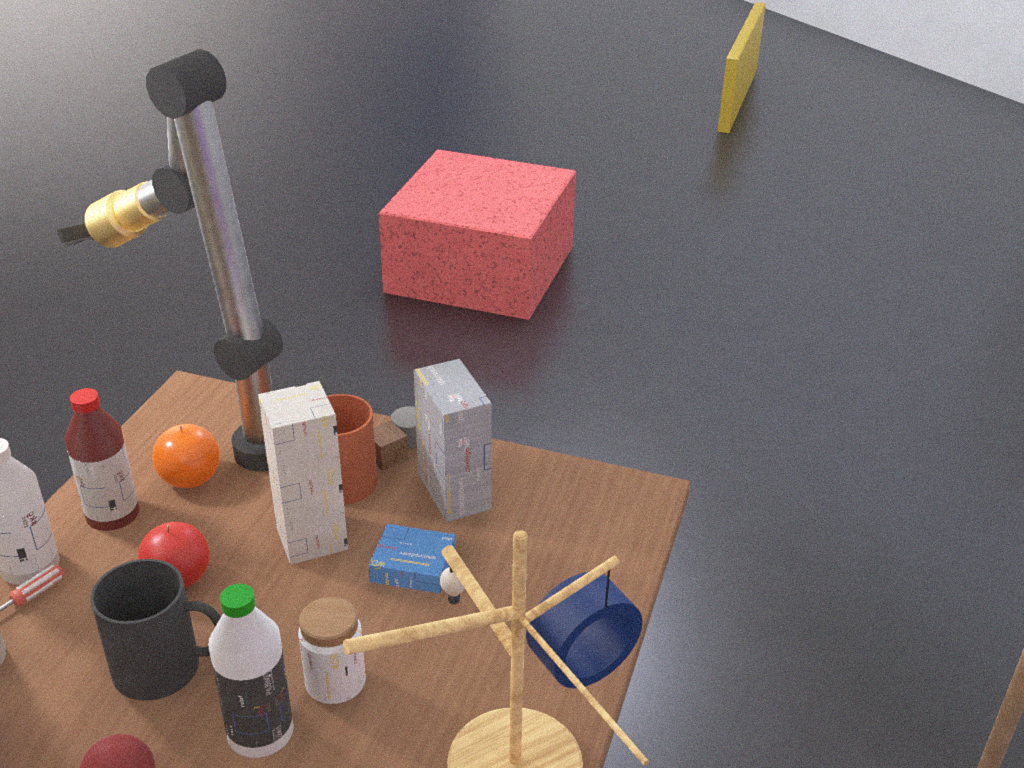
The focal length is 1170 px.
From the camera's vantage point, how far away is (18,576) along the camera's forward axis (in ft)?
4.310

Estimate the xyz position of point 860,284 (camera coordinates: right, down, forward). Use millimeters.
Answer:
(942, -269, 3173)

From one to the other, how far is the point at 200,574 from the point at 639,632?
50.2 cm

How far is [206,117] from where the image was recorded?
4.105 ft

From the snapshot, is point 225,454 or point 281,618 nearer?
point 281,618

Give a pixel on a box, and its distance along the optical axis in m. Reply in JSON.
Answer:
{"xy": [453, 439], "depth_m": 1.346}

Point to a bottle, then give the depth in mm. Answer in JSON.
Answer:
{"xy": [250, 676], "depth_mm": 1071}

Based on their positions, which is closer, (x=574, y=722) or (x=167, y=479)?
(x=574, y=722)

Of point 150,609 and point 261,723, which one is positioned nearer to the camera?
point 261,723

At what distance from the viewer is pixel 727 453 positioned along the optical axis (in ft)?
8.438

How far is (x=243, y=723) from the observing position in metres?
1.108

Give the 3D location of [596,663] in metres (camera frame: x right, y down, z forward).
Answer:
(0.081, 0.269, 1.128)

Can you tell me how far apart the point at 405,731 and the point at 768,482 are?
1.486 m

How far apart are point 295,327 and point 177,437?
1558mm

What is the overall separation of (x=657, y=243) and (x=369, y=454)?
207.0 centimetres

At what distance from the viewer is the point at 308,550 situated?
1.350 metres

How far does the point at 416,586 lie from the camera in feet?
4.327

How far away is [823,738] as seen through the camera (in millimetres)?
1957

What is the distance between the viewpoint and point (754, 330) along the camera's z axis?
117.29 inches
